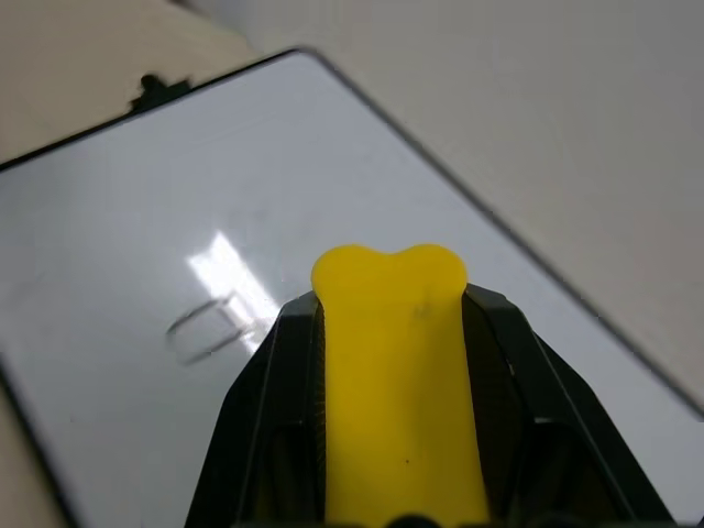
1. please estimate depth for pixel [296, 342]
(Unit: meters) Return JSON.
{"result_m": 0.074}
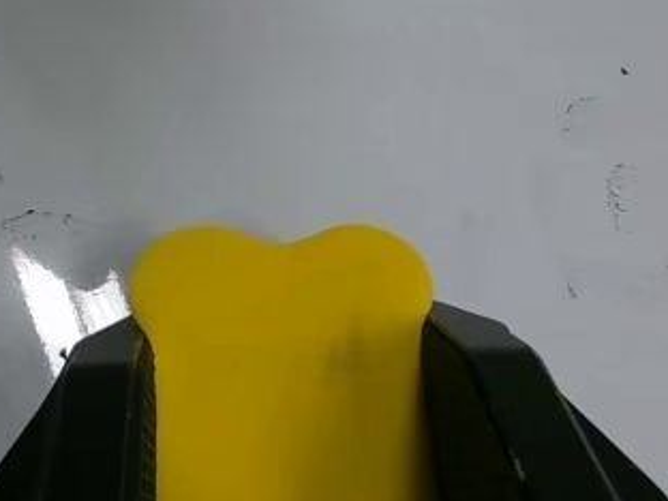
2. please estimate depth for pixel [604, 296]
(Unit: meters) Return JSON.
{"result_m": 0.130}
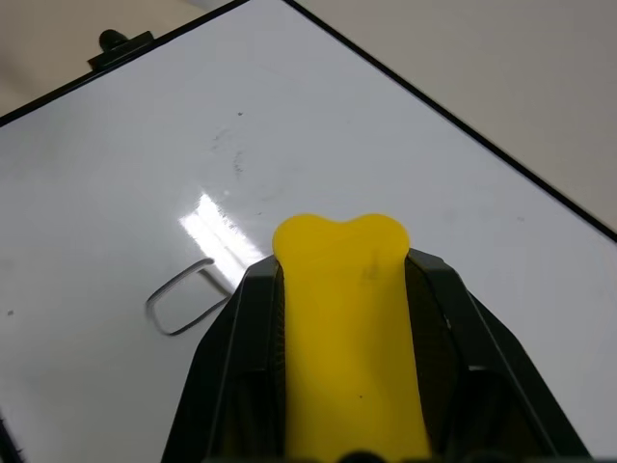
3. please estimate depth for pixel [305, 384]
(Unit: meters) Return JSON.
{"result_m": 0.079}
